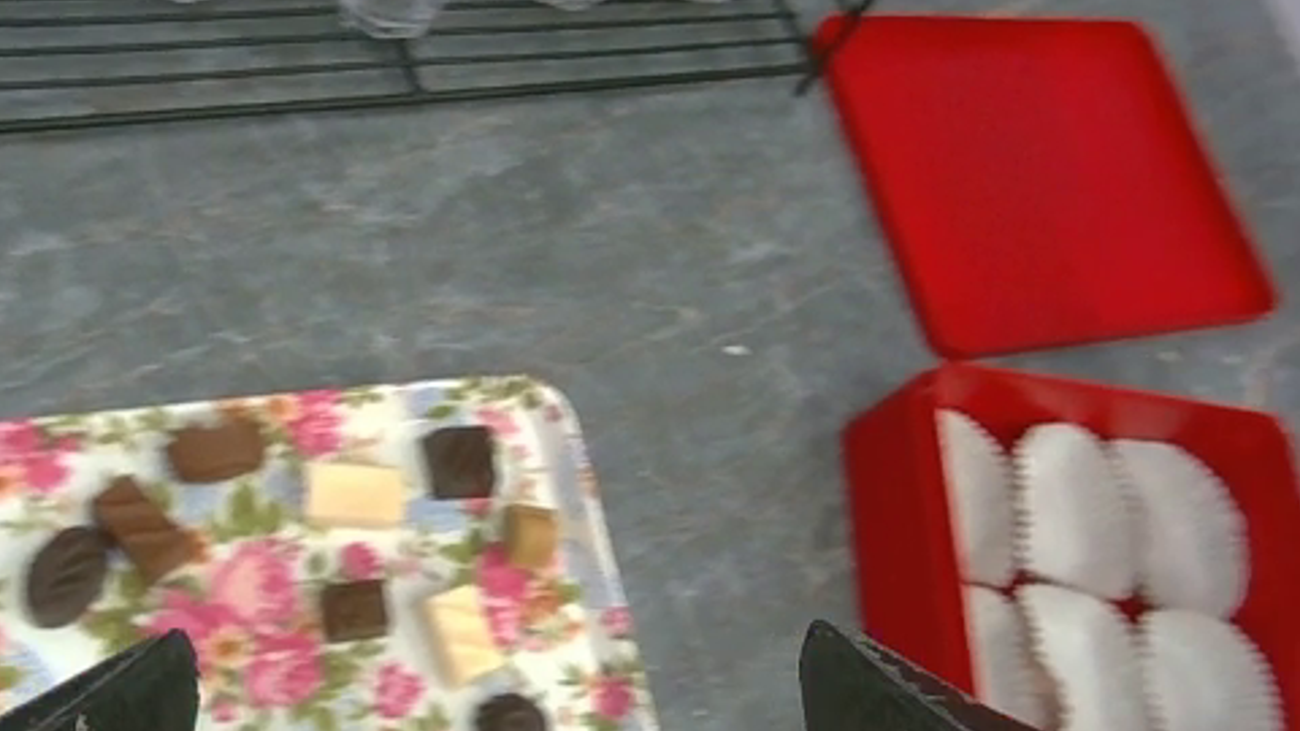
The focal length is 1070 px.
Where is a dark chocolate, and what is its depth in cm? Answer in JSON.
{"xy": [459, 450], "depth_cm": 40.9}
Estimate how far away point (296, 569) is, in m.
0.387
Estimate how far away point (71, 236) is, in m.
0.406
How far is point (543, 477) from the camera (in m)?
0.429
